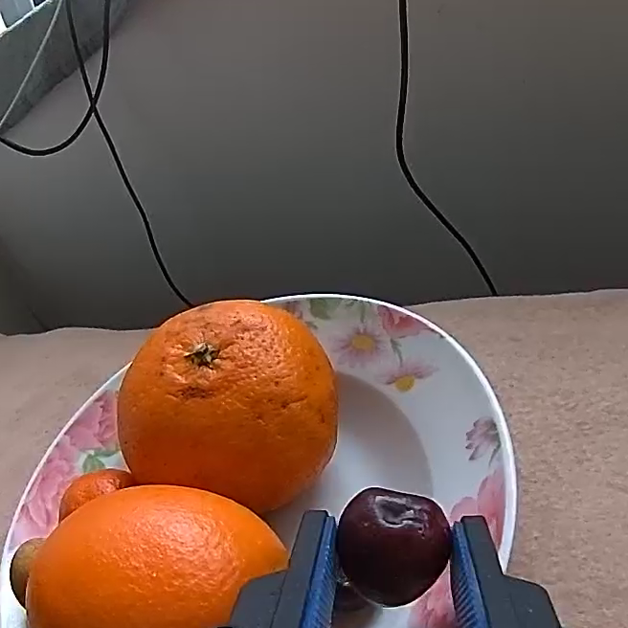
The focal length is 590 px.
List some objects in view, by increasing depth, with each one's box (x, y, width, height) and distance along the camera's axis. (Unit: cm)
1. brown nut: [10, 538, 34, 67], 15.2 cm
2. orange fruit: [118, 301, 220, 211], 15.7 cm
3. orange fruit: [58, 468, 76, 53], 17.1 cm

